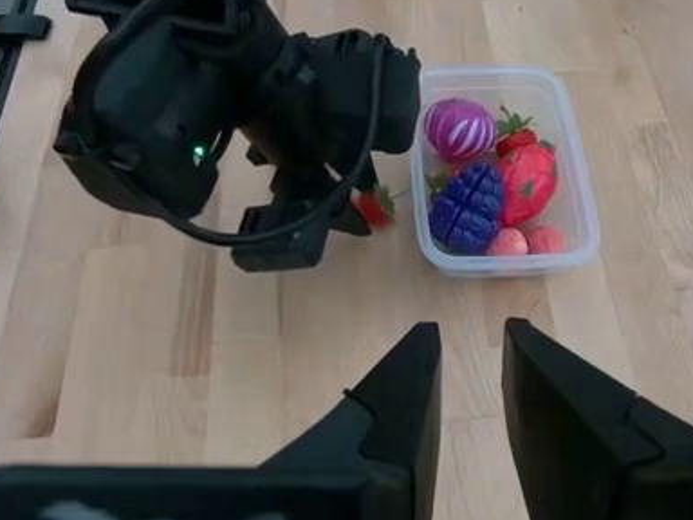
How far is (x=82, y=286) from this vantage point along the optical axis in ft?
1.41

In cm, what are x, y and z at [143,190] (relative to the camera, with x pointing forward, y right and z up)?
(26.2, -8.7, 3.0)

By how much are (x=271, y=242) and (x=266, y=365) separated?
0.362ft

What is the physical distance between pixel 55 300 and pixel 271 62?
0.25 meters

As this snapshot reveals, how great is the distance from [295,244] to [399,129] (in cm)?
8.5

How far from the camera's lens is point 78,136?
0.25 meters

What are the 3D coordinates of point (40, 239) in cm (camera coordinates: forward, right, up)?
(44.9, -22.2, 1.6)

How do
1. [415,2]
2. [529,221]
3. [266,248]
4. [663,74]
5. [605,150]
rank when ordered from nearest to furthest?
[266,248]
[529,221]
[605,150]
[663,74]
[415,2]

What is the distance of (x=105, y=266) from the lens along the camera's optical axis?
436 mm

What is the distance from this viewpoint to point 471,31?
20.90 inches

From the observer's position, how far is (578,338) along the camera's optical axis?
1.272 ft

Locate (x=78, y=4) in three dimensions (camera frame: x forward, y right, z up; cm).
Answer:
(26.2, -11.5, 11.1)

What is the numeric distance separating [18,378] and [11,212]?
134mm

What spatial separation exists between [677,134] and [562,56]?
0.411 feet

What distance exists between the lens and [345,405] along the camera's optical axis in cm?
7.3

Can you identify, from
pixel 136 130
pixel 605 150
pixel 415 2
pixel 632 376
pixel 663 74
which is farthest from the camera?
pixel 415 2

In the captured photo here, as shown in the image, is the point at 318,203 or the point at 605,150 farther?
the point at 605,150

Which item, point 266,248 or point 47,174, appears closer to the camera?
point 266,248

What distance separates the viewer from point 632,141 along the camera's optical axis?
0.46 metres

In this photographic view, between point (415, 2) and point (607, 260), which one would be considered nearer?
point (607, 260)

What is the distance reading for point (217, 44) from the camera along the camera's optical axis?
0.26 meters

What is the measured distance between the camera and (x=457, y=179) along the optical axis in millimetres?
388

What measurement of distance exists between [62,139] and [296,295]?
196mm
